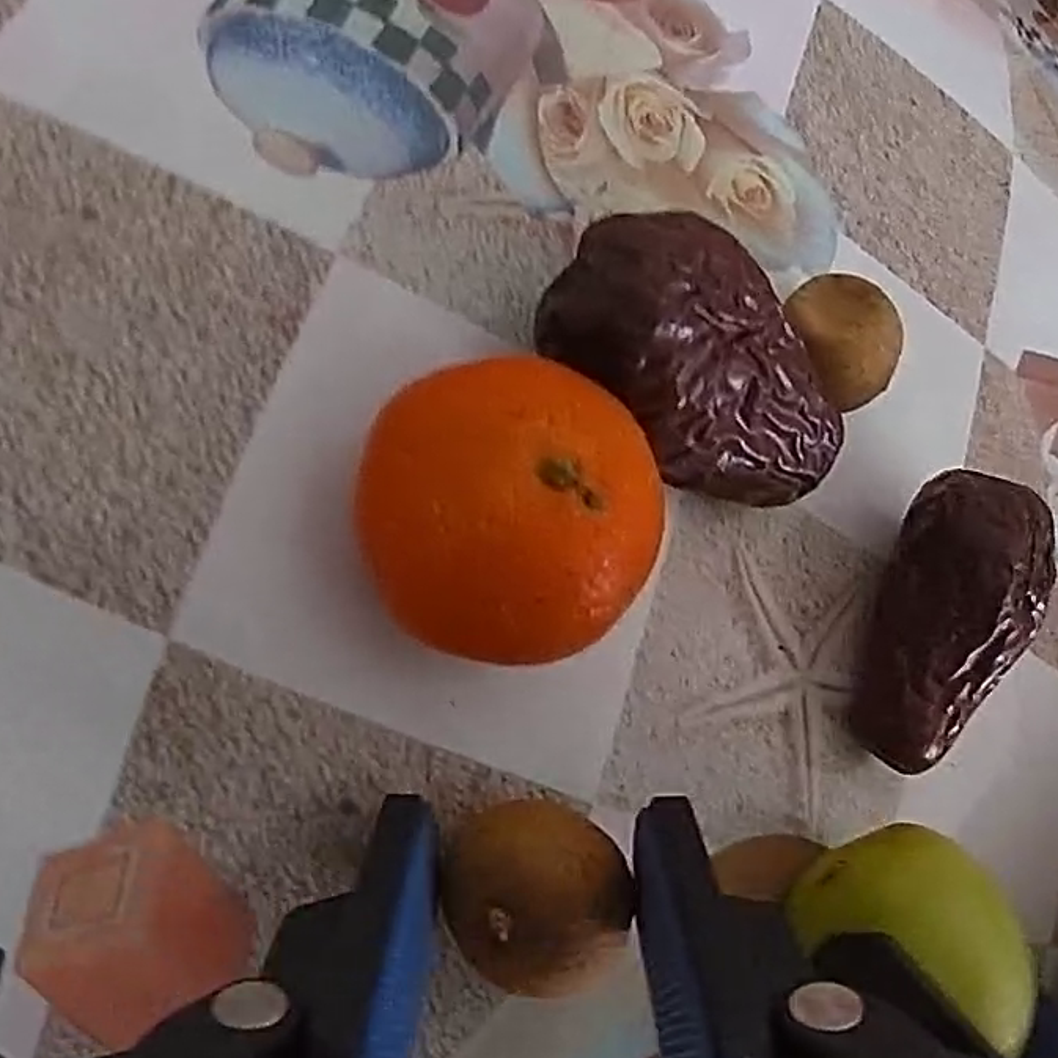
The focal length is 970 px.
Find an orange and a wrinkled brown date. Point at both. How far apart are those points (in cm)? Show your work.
Orange: pixel (511, 494), depth: about 10.8 cm
Wrinkled brown date: pixel (661, 302), depth: about 12.2 cm
Difference across the image: about 3.3 cm
Depth difference = 12.2 - 10.8 = 1.4 cm
Straight-line distance = sqrt(difference across the image^2 + depth difference^2) = sqrt(3.3^2 + 1.4^2) = 3.6 cm
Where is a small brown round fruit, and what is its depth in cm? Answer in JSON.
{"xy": [538, 900], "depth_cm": 11.3}
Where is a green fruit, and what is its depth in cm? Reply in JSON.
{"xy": [904, 885], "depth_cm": 13.2}
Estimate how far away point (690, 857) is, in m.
0.106
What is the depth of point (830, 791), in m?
0.162
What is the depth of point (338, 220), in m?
0.136
